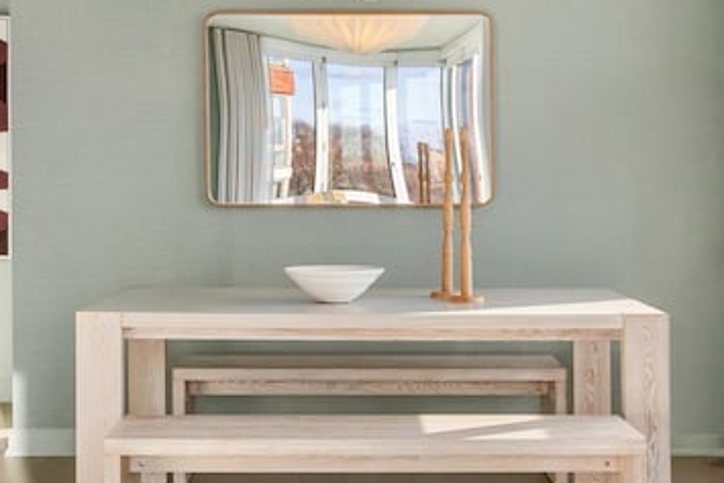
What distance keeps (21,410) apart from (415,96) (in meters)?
2.00

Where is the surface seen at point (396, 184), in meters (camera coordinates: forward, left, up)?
(4.48, -0.14, 0.23)

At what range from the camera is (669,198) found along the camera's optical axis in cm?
445

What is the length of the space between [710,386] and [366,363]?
143 cm

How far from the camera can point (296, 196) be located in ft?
14.7

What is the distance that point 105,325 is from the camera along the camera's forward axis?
129 inches

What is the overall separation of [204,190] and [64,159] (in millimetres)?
572

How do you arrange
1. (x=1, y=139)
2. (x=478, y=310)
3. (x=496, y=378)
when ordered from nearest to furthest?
(x=478, y=310) → (x=496, y=378) → (x=1, y=139)

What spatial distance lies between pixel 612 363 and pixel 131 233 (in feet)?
6.54

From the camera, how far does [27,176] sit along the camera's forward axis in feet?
14.9

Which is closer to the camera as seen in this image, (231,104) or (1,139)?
(231,104)

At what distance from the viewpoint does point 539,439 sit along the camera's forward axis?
2.98 metres

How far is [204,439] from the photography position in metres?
2.98

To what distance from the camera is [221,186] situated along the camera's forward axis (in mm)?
4502

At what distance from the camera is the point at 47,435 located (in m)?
4.58

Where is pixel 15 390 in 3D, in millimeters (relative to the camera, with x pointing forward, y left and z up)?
(4570, 1369, -587)

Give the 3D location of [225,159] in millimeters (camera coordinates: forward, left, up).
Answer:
(4493, 540, 324)

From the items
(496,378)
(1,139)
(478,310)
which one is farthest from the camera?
(1,139)

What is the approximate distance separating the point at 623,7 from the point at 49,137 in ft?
7.68

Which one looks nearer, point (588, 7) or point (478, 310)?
point (478, 310)

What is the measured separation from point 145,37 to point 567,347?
6.84 ft

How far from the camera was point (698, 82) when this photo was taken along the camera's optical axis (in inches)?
174

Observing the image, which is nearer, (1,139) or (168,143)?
(168,143)
